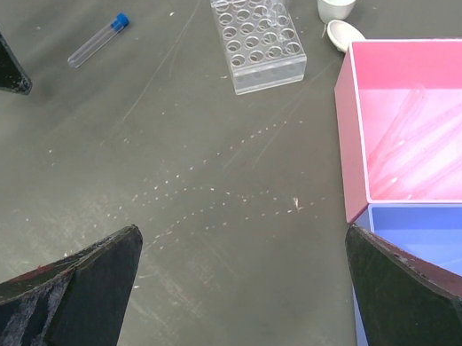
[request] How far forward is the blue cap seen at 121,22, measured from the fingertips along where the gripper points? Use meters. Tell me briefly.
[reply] About 0.322 metres.
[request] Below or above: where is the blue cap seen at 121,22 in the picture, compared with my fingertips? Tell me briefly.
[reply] The blue cap seen at 121,22 appears above the fingertips in the picture.
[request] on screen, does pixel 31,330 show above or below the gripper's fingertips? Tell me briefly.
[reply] In the 2D image, pixel 31,330 is below the gripper's fingertips.
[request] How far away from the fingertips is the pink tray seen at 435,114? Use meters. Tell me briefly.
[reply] 0.297 metres in a straight line.
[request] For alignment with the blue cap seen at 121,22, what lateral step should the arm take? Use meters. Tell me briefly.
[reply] 0.146 metres left or so.
